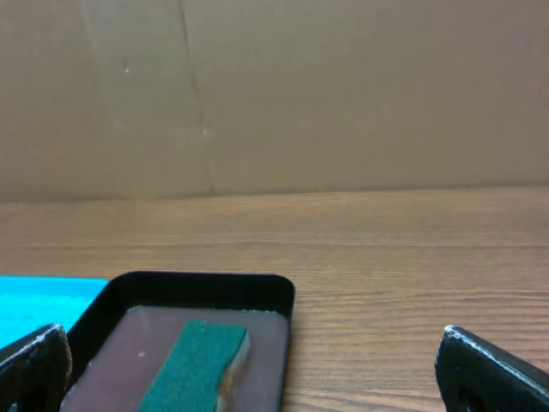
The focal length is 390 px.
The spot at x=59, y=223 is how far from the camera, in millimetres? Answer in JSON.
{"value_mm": 607}
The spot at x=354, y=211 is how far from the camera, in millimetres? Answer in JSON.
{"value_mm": 559}
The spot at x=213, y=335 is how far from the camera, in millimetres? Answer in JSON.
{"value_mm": 315}
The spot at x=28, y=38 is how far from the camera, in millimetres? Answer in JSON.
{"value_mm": 558}
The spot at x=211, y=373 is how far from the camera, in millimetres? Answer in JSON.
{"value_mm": 279}
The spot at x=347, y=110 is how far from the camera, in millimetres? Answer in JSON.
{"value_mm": 567}
